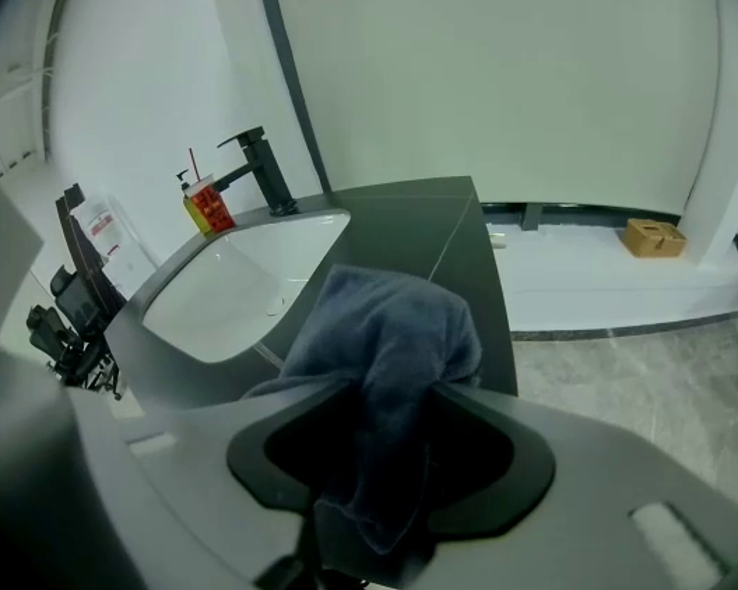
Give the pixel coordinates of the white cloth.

The camera can't see the white cloth from here.

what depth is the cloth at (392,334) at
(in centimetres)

I'd estimate 9.9 cm.

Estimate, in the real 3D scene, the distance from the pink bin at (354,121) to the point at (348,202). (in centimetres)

I can't spot any pink bin.

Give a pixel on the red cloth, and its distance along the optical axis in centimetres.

I can't tell, because I don't see any red cloth.

